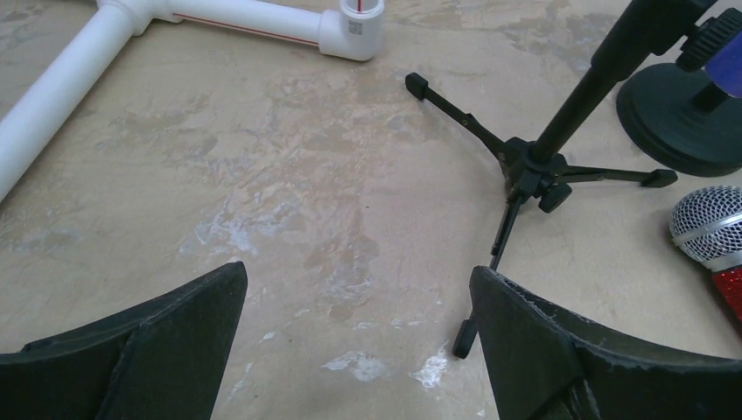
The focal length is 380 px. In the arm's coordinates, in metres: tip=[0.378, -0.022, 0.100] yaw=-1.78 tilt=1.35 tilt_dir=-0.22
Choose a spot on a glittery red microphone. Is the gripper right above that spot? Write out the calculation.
Glittery red microphone: pixel (707, 213)
Going straight down, the gripper lands at: (358, 325)
Error right in the image ≈ 0.215 m
Error up in the image ≈ 0.060 m
Image right, in the arm's axes = (cos(yaw), sin(yaw)) = (cos(-1.78), sin(-1.78)) = (-0.208, -0.978)
Image up, in the arm's axes = (-sin(yaw), cos(yaw)) = (0.978, -0.208)
Move = error right × image right + error up × image up = 0.215 × (-0.208, -0.978) + 0.060 × (0.978, -0.208) = (0.014, -0.223) m
Target = tip + move = (0.378, -0.022) + (0.014, -0.223) = (0.392, -0.245) m
Length of the move = √(0.014² + (-0.223)²) = 0.223 m
Lined up (within 0.02 m)? 0.223 ≥ 0.02, so no
